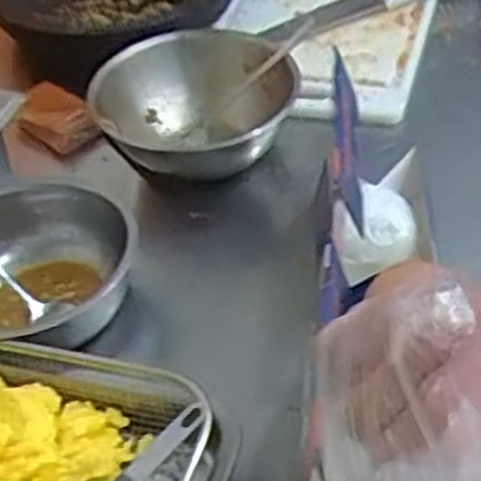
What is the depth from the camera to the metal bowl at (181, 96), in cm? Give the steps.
Edge pixels: (86, 96), (297, 96)
Real size across the view ~ 20.6 cm
Apparent size = 297 - 86 = 211 px
Focal length ~ 850 px
Depth = focal length * real size / apparent size = 850 * 20.6 / 211 = 83.0 cm
